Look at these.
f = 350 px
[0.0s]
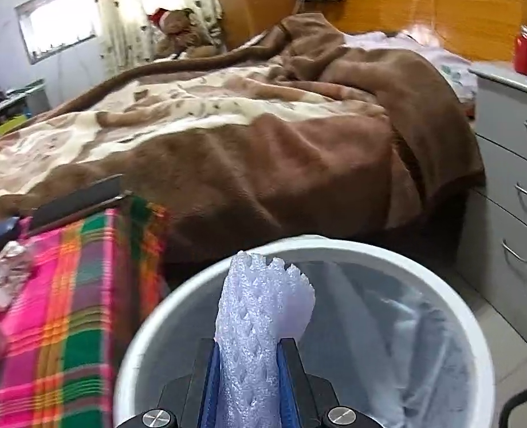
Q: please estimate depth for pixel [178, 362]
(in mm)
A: Roughly 243 mm
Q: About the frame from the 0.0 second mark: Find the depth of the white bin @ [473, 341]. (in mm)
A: Roughly 182 mm
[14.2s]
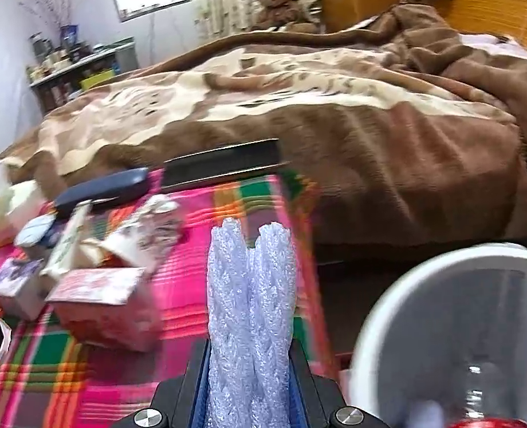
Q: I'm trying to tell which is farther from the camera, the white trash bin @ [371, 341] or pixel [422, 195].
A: Pixel [422, 195]
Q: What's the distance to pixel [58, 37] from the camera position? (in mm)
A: Roughly 2186 mm
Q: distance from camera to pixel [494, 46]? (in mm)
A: Roughly 780 mm
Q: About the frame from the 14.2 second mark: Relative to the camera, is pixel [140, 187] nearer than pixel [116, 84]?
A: Yes
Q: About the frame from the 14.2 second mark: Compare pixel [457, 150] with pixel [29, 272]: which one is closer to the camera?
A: Pixel [29, 272]
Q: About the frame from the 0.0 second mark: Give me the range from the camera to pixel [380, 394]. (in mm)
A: Roughly 292 mm
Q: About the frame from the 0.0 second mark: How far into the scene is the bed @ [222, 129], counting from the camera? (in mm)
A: Roughly 705 mm
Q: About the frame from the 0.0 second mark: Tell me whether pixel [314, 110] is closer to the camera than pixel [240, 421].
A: No
